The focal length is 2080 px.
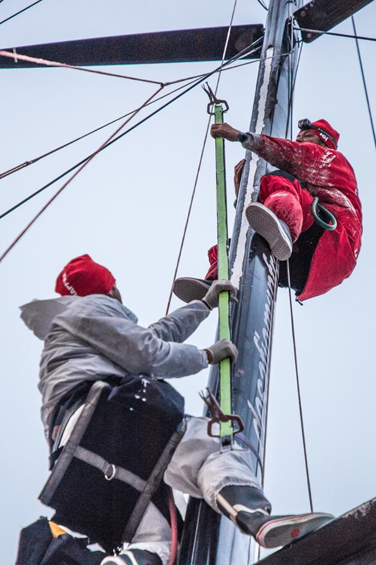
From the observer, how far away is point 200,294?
785 cm

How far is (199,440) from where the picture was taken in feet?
18.7

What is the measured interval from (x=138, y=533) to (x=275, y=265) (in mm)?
2179

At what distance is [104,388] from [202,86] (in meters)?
2.80

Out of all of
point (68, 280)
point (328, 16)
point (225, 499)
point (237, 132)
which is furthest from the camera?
point (328, 16)

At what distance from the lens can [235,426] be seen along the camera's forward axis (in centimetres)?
584

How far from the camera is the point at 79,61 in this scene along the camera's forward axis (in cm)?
1269

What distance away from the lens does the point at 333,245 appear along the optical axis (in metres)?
8.54

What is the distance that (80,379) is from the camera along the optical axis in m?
5.99

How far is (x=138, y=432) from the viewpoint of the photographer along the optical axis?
18.8 ft

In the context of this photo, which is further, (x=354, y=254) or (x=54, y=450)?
(x=354, y=254)

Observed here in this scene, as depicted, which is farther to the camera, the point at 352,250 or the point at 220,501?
the point at 352,250

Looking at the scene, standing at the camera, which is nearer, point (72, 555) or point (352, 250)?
point (72, 555)

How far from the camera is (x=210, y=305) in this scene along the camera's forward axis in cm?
687

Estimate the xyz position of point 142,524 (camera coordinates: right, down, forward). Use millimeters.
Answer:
(-128, 675, 5807)

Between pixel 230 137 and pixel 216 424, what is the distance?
2.18 meters

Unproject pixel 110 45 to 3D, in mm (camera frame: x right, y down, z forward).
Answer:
(-467, -1427, 12541)

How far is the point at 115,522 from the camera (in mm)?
5862

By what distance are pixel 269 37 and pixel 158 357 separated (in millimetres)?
4848

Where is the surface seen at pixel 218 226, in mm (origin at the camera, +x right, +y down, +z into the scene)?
(99, -185, 6859)

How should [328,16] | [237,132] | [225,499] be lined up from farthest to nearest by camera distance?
[328,16]
[237,132]
[225,499]

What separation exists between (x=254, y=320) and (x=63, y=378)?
3.76 feet

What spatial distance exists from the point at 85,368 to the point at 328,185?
10.2 ft
